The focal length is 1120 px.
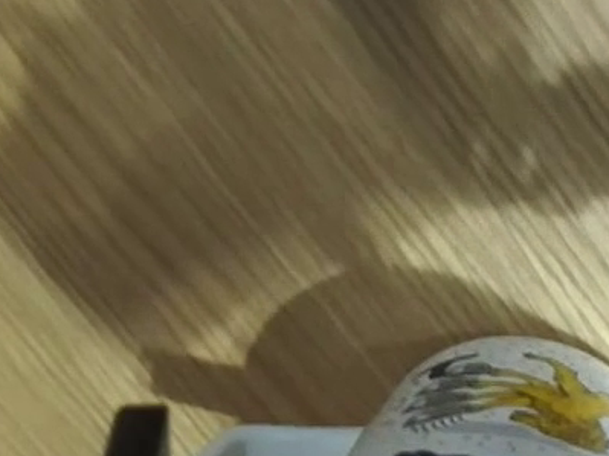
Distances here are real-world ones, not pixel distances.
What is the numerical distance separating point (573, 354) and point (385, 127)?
73mm

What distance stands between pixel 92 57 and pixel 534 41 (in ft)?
0.38

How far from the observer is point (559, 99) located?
272 mm

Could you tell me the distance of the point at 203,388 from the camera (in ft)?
1.06

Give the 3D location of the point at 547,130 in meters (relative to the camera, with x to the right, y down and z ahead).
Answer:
(0.058, -0.023, 0.275)

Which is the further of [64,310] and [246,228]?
[64,310]

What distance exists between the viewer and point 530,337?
29.0 cm

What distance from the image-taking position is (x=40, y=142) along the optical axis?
1.026ft

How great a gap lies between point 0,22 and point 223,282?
9.3 centimetres

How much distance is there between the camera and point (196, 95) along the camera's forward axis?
29.7cm

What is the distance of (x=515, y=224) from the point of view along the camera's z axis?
284 millimetres

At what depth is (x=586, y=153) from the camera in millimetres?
274

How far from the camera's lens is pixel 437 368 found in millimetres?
273

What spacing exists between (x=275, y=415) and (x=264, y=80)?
0.314 feet

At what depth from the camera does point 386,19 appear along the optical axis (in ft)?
0.91

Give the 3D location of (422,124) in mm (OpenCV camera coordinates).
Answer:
(29, -25, 283)

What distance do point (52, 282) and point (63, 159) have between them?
38 mm

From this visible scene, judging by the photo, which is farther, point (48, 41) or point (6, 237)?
point (6, 237)

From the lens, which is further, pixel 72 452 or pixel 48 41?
pixel 72 452

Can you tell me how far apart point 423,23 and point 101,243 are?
0.359 ft

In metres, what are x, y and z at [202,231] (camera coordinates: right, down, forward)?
(-0.028, 0.001, 0.307)
